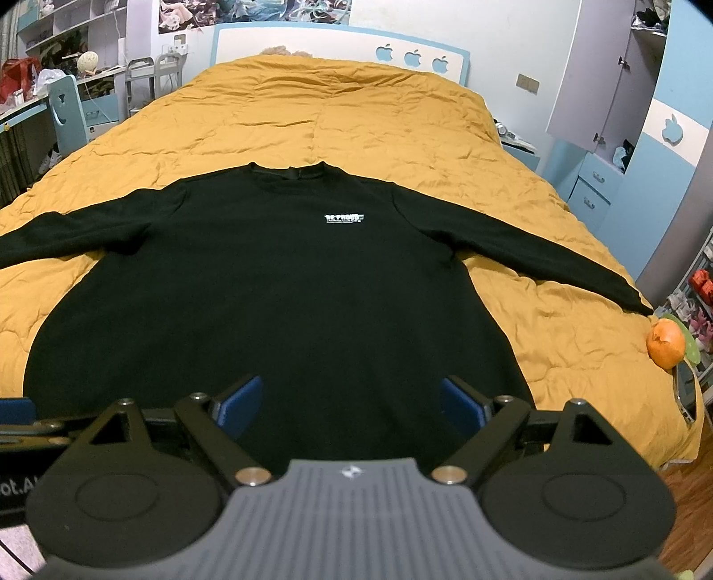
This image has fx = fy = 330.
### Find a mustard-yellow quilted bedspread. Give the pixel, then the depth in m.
356,116, 1.23 m

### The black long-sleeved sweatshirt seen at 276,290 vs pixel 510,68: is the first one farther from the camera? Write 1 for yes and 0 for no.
0

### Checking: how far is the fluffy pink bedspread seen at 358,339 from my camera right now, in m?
There isn't a fluffy pink bedspread in this view.

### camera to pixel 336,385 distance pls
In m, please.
0.28 m, roughly.

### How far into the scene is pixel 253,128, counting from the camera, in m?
The depth is 0.99 m.

